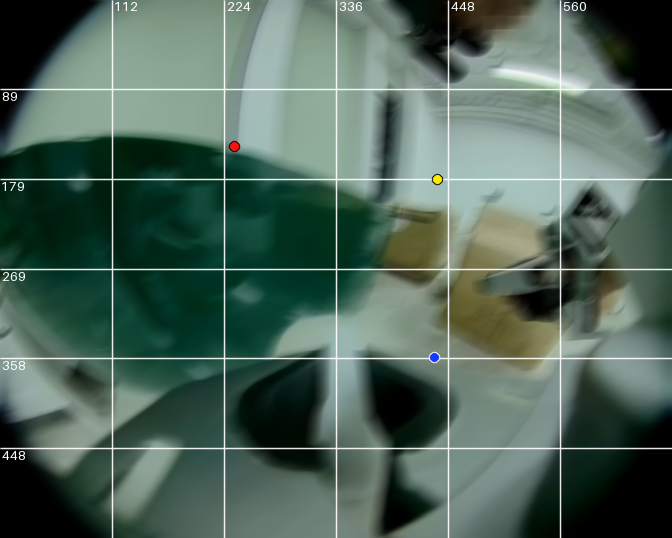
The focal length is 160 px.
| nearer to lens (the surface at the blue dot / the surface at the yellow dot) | the surface at the blue dot |
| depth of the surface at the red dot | 0.59 meters |
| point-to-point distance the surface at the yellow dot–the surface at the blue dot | 2.96 meters |
